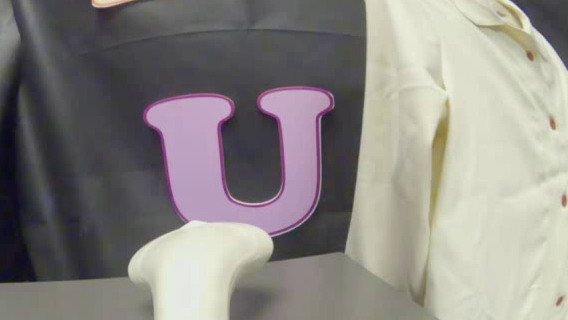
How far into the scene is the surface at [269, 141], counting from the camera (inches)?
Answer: 21.8 in
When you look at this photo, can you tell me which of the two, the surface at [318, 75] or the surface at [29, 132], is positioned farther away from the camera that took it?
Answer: The surface at [318, 75]
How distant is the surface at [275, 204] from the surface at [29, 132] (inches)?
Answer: 17.3 in
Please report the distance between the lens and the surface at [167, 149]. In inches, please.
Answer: 20.7 in
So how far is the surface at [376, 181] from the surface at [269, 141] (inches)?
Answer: 11.1 in
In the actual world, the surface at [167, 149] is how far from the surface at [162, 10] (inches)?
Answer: 11.8 in
